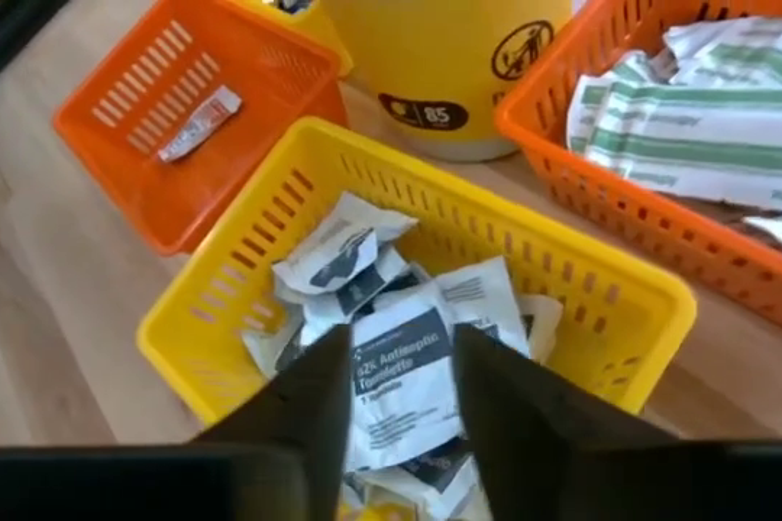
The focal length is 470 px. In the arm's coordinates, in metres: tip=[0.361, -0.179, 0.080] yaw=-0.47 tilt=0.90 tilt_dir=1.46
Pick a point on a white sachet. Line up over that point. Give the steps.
White sachet: pixel (404, 400)
Spot straight below the gripper: (481, 402)
Error right in the image ≈ -0.017 m
Error up in the image ≈ -0.005 m
Image right, in the arm's axes = (cos(yaw), sin(yaw)) = (cos(-0.47), sin(-0.47)) = (0.892, -0.453)
Image up, in the arm's axes = (-sin(yaw), cos(yaw)) = (0.453, 0.892)
Move = error right · image right + error up · image up = -0.017 · (0.892, -0.453) + (-0.005) · (0.453, 0.892) = (-0.017, 0.003) m
Target = tip + move = (0.361, -0.179) + (-0.017, 0.003) = (0.344, -0.176) m
Distance to move = √((-0.017)² + 0.003²) = 0.017 m
Lined up already (within 0.02 m)? 0.017 < 0.02, so yes
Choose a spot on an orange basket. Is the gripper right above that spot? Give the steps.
Orange basket: pixel (202, 45)
Spot straight below the gripper: (481, 402)
Error right in the image ≈ -0.142 m
Error up in the image ≈ 0.222 m
Image right, in the arm's axes = (cos(yaw), sin(yaw)) = (cos(-0.47), sin(-0.47)) = (0.892, -0.453)
Image up, in the arm's axes = (-sin(yaw), cos(yaw)) = (0.453, 0.892)
Move = error right · image right + error up · image up = -0.142 · (0.892, -0.453) + 0.222 · (0.453, 0.892) = (-0.026, 0.262) m
Target = tip + move = (0.361, -0.179) + (-0.026, 0.262) = (0.335, 0.083) m
Distance to move = √((-0.026)² + 0.262²) = 0.263 m
Lined up (within 0.02 m)? 0.263 ≥ 0.02, so no
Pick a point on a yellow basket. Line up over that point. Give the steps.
Yellow basket: pixel (630, 304)
Spot straight below the gripper: (481, 402)
Error right in the image ≈ 0.053 m
Error up in the image ≈ 0.017 m
Image right, in the arm's axes = (cos(yaw), sin(yaw)) = (cos(-0.47), sin(-0.47)) = (0.892, -0.453)
Image up, in the arm's axes = (-sin(yaw), cos(yaw)) = (0.453, 0.892)
Move = error right · image right + error up · image up = 0.053 · (0.892, -0.453) + 0.017 · (0.453, 0.892) = (0.055, -0.009) m
Target = tip + move = (0.361, -0.179) + (0.055, -0.009) = (0.416, -0.188) m
Distance to move = √(0.055² + (-0.009)²) = 0.056 m
Lined up already (within 0.02 m)? 0.056 ≥ 0.02, so no
